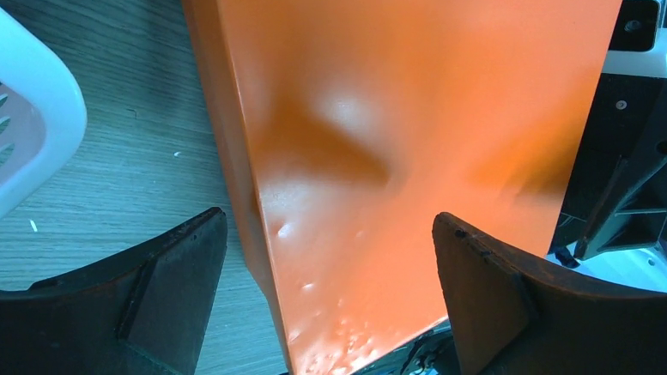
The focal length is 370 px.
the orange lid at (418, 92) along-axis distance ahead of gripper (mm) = 36
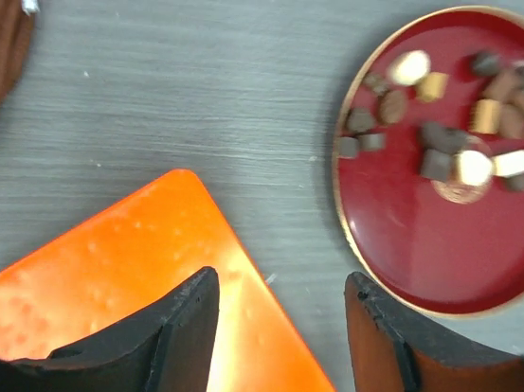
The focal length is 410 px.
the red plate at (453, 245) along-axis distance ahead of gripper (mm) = 180
